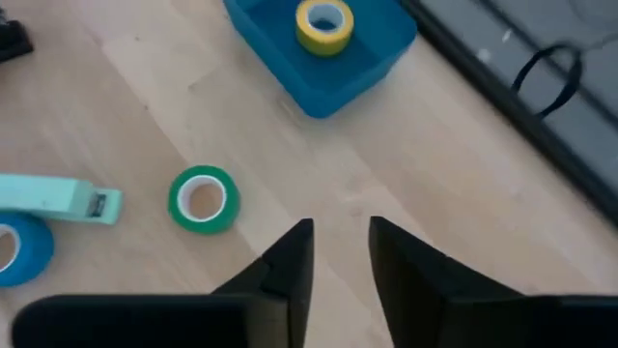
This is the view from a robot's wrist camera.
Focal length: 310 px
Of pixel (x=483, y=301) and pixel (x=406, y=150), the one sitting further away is pixel (x=406, y=150).
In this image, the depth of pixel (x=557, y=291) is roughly 30.4 cm.
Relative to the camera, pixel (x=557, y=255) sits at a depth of 31.3 cm.
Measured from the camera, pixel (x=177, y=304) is 3.5 cm away.
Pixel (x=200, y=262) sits 28.8 cm from the camera.
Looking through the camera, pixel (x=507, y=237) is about 31.5 cm away.
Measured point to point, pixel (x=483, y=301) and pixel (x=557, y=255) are 35.1 cm apart.
